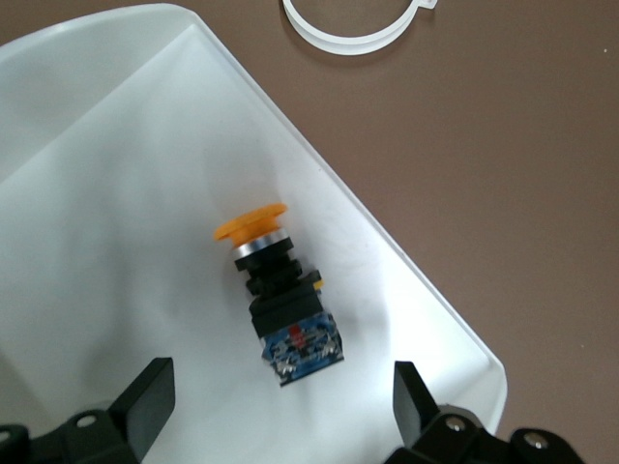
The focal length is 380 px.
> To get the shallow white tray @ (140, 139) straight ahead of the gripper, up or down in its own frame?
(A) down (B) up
B
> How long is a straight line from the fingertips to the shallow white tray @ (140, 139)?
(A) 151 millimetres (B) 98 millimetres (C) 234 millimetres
A
